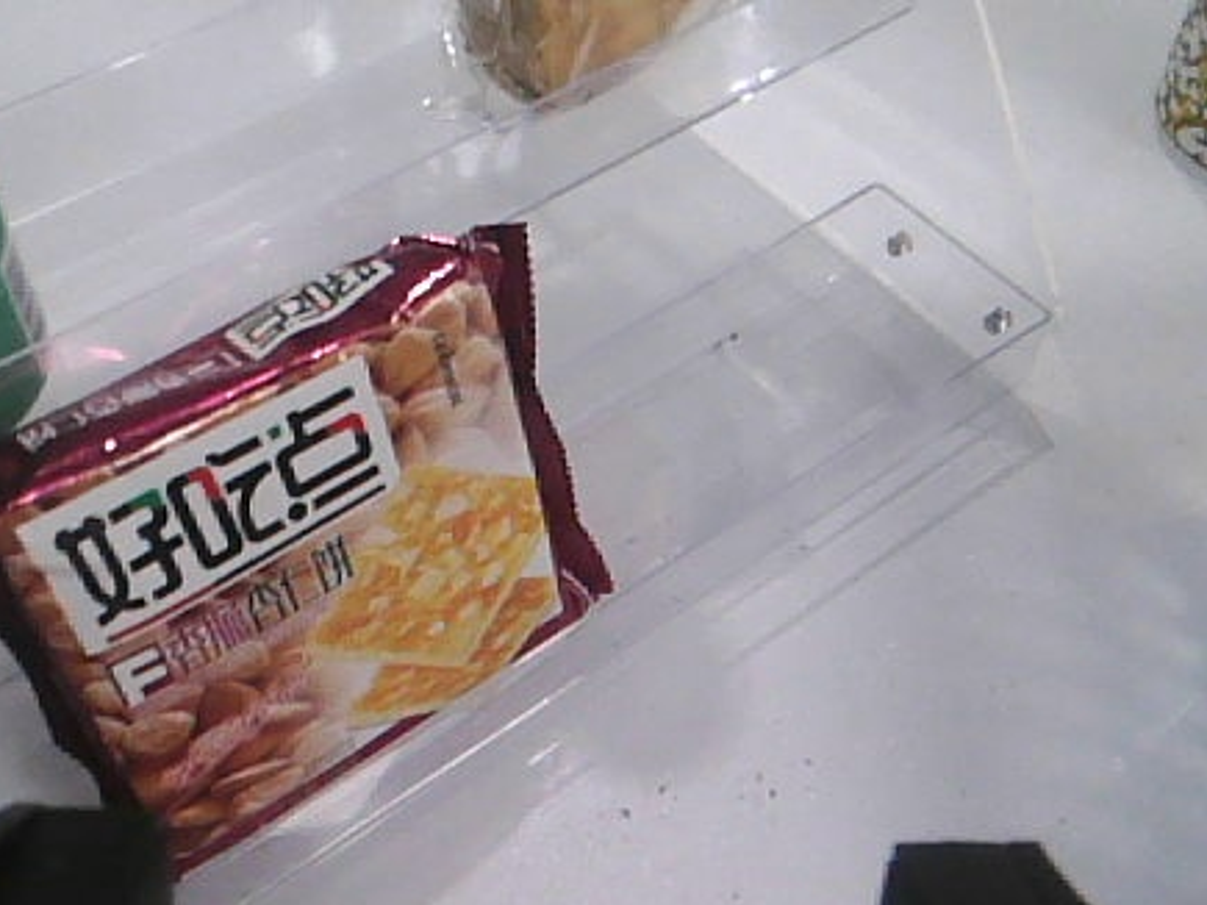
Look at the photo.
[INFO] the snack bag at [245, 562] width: 13.4 cm
